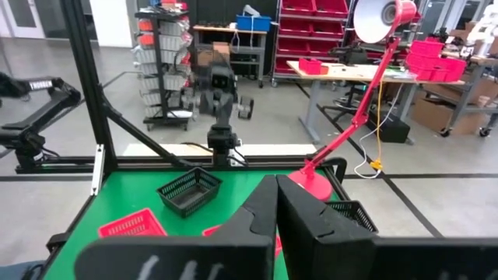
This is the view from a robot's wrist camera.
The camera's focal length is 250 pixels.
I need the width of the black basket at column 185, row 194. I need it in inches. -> roughly 6.0 inches
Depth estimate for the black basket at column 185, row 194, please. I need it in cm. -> roughly 72.8 centimetres
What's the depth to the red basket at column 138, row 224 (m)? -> roughly 0.588 metres
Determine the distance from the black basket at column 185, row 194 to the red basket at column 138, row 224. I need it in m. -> roughly 0.164 metres
